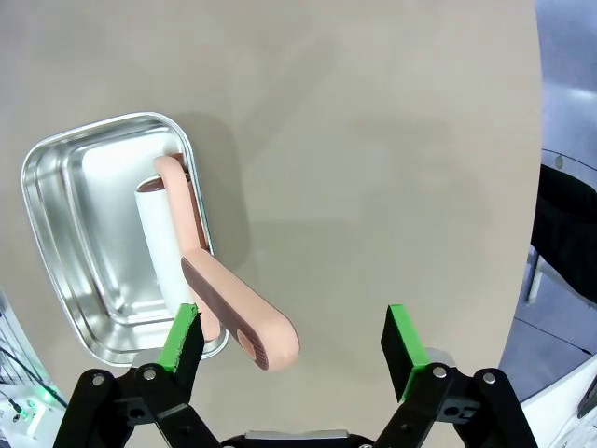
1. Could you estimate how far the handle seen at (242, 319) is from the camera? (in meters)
0.139
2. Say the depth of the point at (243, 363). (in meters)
0.324
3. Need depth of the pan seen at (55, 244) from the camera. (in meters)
0.207
